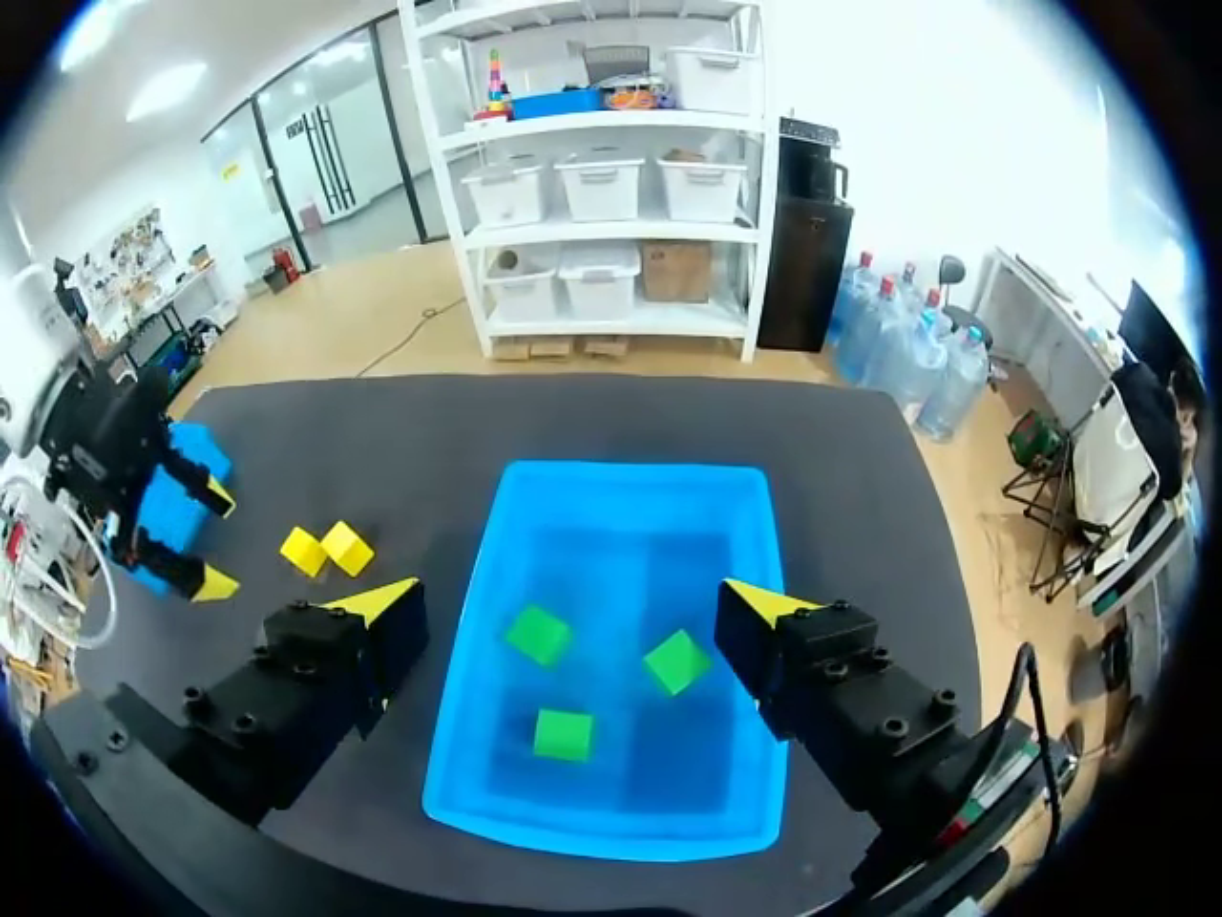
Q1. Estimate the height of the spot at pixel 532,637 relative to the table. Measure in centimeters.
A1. 3.4

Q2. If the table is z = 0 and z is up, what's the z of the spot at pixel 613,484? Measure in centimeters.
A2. 6.4

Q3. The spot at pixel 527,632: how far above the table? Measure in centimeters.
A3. 3.5

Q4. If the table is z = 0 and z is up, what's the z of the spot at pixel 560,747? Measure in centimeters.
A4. 3.7

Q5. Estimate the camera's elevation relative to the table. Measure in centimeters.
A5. 27.4

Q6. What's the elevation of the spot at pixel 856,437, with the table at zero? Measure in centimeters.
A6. 0.0

